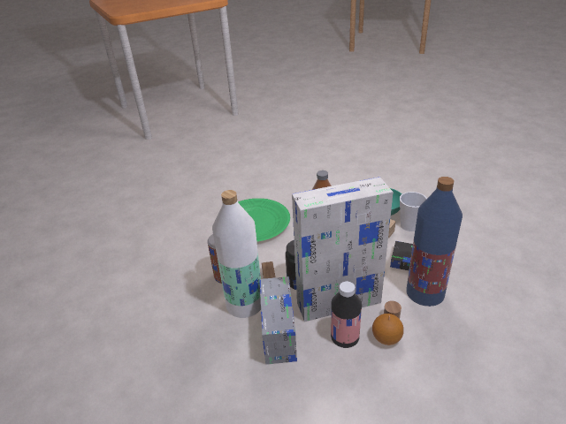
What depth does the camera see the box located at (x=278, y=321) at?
0.915m
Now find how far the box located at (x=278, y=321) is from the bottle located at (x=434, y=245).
0.355m
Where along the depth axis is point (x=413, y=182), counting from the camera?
1.467m
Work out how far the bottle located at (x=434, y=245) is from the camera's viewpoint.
0.944m
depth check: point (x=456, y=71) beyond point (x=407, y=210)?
yep
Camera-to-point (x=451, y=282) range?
1.105m
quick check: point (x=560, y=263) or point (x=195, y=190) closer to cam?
point (x=560, y=263)
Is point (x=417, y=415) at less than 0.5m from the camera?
nope
